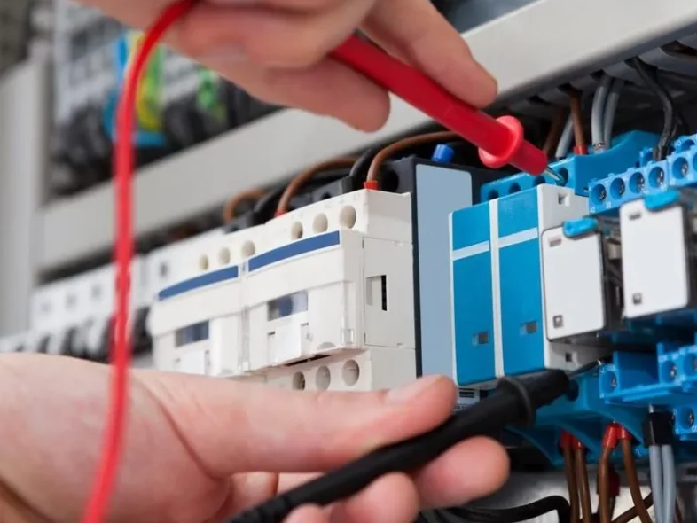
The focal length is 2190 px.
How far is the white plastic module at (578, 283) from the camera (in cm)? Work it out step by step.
Opposite edges: (559, 227), (565, 338)
True size ~ 3.3 cm
Size in pixels = sqrt((565 - 559)**2 + (338 - 227)**2) = 111 px
Depth = focal length * true size / size in pixels = 2190 * 3.3 / 111 = 65.1 cm
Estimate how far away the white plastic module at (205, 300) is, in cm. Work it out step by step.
Opposite edges: (210, 233), (191, 372)
True size ~ 4.9 cm
Size in pixels = sqrt((210 - 191)**2 + (372 - 233)**2) = 140 px
Depth = focal length * true size / size in pixels = 2190 * 4.9 / 140 = 76.7 cm
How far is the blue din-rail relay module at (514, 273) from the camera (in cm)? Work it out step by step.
Opposite edges: (525, 190), (526, 373)
True size ~ 5.8 cm
Size in pixels = sqrt((526 - 525)**2 + (373 - 190)**2) = 183 px
Depth = focal length * true size / size in pixels = 2190 * 5.8 / 183 = 69.4 cm
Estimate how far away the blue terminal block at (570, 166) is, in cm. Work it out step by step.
Opposite edges: (479, 201), (658, 137)
True size ~ 6.1 cm
Size in pixels = sqrt((658 - 479)**2 + (201 - 137)**2) = 190 px
Depth = focal length * true size / size in pixels = 2190 * 6.1 / 190 = 70.3 cm
